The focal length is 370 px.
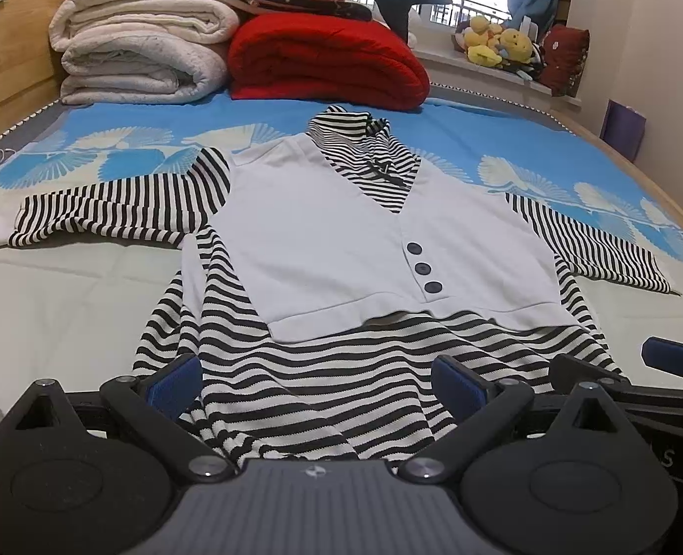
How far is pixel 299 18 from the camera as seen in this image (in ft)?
2.774

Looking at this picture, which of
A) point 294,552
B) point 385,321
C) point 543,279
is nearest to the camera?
point 294,552

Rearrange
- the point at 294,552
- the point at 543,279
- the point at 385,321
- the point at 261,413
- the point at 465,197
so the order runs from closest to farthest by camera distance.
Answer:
1. the point at 294,552
2. the point at 261,413
3. the point at 385,321
4. the point at 543,279
5. the point at 465,197

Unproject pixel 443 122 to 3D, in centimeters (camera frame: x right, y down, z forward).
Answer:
(30.5, -45.0, 98.8)

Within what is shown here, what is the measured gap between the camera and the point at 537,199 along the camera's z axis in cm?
69.6

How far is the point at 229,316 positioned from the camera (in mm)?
332

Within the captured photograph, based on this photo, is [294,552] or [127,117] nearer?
[294,552]

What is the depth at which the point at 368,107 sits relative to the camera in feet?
3.263

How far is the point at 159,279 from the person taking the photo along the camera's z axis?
0.379 metres

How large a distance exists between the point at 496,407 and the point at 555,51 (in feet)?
6.401

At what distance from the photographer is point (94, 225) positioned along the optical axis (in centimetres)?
39.9

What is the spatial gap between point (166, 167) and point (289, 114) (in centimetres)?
40.1

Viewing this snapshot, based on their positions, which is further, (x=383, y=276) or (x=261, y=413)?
(x=383, y=276)

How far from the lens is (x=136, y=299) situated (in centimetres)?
35.2

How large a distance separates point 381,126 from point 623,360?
2.218 feet

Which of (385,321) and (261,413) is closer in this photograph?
(261,413)

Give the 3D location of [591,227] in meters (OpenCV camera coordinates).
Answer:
(0.510, -0.097, 0.620)

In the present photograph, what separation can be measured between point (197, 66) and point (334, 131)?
448mm

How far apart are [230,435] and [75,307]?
0.793 feet

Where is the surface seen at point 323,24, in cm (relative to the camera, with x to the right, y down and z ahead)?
(-3.9, -69.0, 83.9)

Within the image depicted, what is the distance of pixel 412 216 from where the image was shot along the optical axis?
546 millimetres

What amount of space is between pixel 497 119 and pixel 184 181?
110.0 centimetres

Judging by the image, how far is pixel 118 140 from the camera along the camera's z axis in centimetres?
65.5
